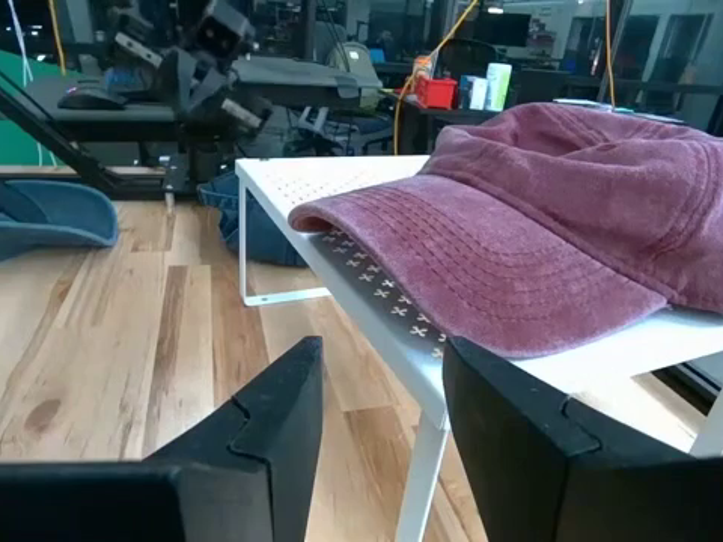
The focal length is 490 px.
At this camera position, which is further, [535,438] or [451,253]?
[451,253]

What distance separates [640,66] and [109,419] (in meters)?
4.614

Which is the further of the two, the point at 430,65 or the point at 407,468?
the point at 430,65

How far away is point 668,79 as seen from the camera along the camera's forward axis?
392.0 centimetres

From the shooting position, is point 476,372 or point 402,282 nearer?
point 476,372

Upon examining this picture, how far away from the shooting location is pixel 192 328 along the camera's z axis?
417 mm

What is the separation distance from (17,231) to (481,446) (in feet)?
1.749

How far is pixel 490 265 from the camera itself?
0.600 feet

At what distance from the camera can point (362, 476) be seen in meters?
0.294

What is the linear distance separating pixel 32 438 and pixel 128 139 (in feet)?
2.733

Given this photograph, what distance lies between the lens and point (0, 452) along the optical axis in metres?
0.281

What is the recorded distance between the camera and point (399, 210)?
0.629 feet

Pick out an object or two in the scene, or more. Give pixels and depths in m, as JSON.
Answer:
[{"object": "maroon hat", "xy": [576, 211], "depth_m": 0.209}]

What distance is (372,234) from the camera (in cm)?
18.0

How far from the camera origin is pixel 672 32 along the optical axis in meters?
3.765

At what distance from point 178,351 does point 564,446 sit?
37.0cm

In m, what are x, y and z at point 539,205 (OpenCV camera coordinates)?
(0.077, -0.028, 0.214)

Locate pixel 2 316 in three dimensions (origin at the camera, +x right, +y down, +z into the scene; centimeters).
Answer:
(-31.0, 4.0, 40.6)
